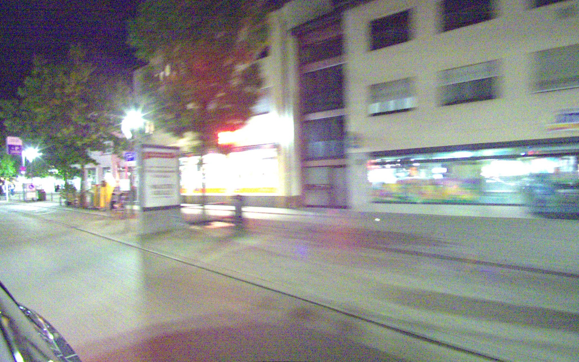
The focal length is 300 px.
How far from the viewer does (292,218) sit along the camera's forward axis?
12.2 m

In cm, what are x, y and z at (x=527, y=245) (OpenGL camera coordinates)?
(525, -138, -652)

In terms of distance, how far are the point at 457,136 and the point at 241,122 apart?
8.08 metres

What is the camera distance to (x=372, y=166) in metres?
13.2

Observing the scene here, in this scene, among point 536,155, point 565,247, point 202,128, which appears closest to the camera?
point 565,247

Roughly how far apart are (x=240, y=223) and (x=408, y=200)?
279 inches

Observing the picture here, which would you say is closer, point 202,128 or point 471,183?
point 202,128

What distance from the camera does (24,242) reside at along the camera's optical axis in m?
8.19

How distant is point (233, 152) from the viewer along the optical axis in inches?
421

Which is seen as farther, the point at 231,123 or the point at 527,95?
the point at 527,95

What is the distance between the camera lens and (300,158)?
1598cm

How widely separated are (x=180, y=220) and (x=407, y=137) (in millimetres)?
9303

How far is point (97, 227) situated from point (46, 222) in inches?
188

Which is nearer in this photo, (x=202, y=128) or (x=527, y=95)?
(x=202, y=128)

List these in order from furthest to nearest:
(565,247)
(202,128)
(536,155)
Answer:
(536,155), (202,128), (565,247)

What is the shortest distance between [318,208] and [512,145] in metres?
8.42

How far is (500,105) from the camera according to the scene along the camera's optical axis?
10526mm

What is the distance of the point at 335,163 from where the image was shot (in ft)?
48.9

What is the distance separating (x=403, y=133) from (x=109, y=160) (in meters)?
40.2

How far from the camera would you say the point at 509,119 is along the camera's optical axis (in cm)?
1038

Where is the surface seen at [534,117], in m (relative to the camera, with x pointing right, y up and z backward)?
(8.30, 2.01, -10.00)

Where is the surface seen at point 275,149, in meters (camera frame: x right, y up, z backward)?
(-0.52, 1.57, -15.74)

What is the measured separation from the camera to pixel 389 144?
41.6 feet
